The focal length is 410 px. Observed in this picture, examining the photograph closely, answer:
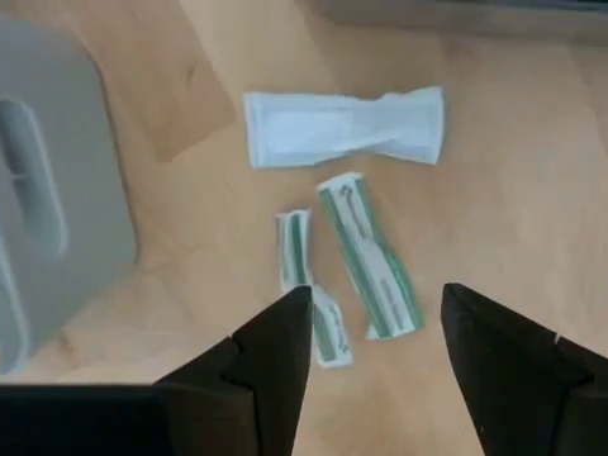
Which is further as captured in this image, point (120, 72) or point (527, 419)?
point (120, 72)

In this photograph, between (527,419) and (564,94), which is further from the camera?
(564,94)

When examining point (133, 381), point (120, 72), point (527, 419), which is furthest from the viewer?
point (133, 381)

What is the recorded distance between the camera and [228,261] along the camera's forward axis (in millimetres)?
218

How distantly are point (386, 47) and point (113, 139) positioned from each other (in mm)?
138

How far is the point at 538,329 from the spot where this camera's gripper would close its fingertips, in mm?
42

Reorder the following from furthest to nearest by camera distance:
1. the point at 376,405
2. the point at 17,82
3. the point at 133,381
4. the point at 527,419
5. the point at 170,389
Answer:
the point at 133,381
the point at 376,405
the point at 17,82
the point at 527,419
the point at 170,389

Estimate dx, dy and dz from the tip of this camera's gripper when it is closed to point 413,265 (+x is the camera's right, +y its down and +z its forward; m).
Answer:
(0.035, -0.001, 0.090)

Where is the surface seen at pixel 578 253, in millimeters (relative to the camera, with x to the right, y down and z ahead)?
(128, 12, 182)

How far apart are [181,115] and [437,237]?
0.135 m

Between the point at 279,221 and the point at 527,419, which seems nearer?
the point at 527,419

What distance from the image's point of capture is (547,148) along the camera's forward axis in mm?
172

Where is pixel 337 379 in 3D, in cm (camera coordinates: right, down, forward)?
(1.9, 8.3, 22.5)

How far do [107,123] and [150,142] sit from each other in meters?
0.022

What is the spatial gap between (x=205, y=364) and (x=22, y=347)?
120mm

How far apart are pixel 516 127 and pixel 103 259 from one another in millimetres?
194

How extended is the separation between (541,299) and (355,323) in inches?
3.64

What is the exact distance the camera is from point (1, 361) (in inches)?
6.24

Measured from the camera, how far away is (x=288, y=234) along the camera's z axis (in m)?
0.202

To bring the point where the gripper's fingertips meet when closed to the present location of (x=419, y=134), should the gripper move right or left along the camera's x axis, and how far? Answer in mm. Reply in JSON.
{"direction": "right", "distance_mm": 32}

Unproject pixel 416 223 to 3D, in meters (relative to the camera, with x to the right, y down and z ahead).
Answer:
(0.053, -0.002, 0.192)

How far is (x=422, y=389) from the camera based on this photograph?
0.218m

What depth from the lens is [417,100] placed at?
173 mm

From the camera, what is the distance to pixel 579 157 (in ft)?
0.560

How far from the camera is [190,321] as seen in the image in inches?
9.14

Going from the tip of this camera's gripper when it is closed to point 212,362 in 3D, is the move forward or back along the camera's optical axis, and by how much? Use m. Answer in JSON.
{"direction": "back", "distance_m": 0.042}

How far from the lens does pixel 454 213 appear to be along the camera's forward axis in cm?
18.8
